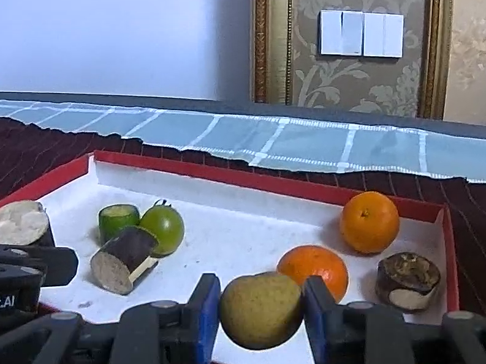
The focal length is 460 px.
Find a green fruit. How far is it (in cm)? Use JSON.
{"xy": [159, 219], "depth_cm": 31.0}
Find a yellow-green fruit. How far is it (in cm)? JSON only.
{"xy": [258, 305], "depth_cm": 12.7}
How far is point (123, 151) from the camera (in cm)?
51.0
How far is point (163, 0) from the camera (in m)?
0.935
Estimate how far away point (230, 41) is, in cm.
97.0
